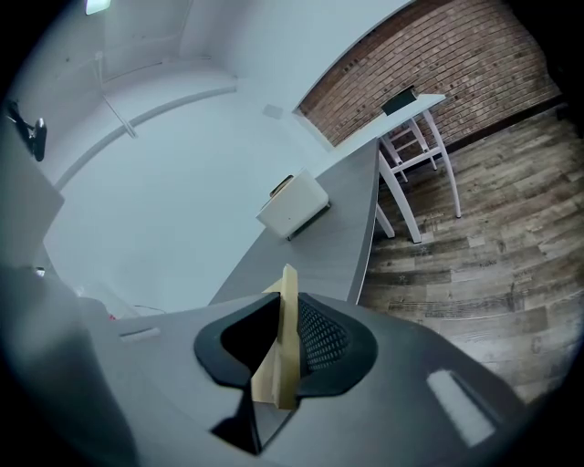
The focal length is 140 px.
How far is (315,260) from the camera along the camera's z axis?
260mm

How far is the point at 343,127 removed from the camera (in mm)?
1279

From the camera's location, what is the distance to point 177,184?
701mm

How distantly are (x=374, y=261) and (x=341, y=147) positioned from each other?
992 mm

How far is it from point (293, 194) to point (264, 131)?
1.265 metres

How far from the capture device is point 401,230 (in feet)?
3.104

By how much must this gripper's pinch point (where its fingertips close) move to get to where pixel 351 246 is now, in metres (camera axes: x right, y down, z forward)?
(0.101, -0.028, 0.103)

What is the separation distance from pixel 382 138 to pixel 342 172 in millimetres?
364

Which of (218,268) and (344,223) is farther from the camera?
(218,268)

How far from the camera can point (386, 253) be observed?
0.931 metres

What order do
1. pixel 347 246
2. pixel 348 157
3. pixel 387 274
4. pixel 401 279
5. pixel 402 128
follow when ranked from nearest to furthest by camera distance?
1. pixel 347 246
2. pixel 348 157
3. pixel 401 279
4. pixel 387 274
5. pixel 402 128

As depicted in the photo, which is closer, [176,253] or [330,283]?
[330,283]

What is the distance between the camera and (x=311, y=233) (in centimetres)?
35.3

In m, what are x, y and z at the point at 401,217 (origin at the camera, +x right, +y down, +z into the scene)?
(0.943, -0.116, 1.009)

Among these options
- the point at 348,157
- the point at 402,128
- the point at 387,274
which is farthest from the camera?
the point at 402,128

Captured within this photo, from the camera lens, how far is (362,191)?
30.1cm

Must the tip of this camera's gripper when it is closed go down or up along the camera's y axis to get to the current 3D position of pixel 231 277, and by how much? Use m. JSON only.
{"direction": "down", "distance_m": 0.204}

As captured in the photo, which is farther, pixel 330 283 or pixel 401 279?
pixel 401 279

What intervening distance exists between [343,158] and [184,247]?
40.76 inches

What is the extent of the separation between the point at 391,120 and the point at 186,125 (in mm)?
1441

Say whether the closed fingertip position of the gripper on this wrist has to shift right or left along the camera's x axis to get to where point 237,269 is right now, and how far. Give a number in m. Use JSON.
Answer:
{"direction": "left", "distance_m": 0.295}

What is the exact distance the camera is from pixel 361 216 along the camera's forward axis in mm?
242

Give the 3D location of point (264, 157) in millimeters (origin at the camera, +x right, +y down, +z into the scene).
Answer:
(-255, -651, 1119)

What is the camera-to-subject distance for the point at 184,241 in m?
0.675

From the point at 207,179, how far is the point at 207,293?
731 millimetres

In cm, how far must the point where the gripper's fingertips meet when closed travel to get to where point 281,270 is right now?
23.4

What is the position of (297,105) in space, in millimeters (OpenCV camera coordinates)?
(43, -1370, 1192)
